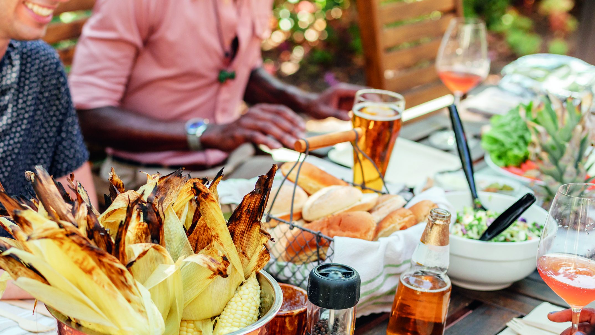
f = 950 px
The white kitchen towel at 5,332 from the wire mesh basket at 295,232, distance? It comes to 40.8 cm.
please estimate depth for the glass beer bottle About 117.9 cm from the camera.
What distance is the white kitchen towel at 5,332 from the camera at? The camera is 117.0 cm from the white kitchen towel at 5,332.
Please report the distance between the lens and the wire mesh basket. I'd estimate 130.2 cm.
